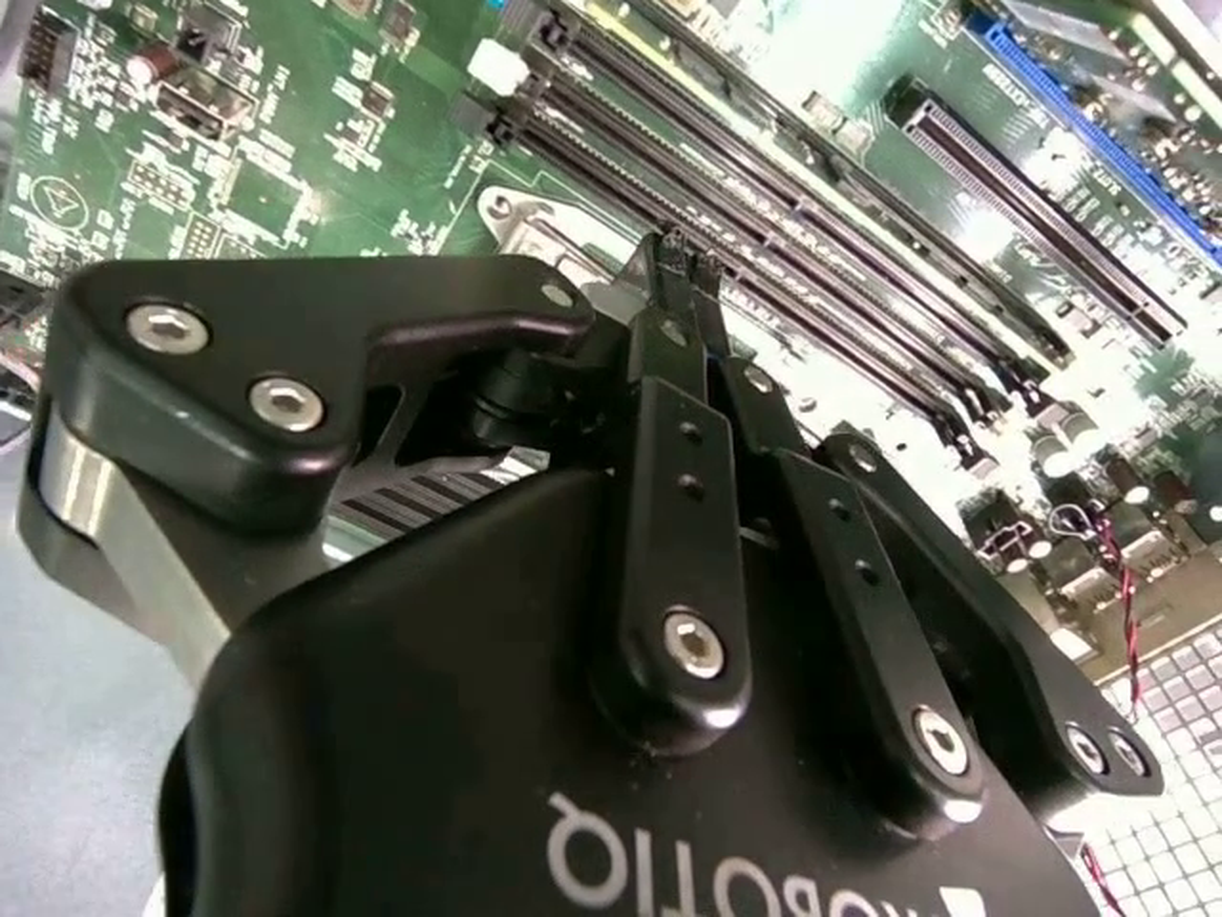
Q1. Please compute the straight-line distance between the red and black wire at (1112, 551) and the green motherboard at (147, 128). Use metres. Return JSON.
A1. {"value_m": 0.256}

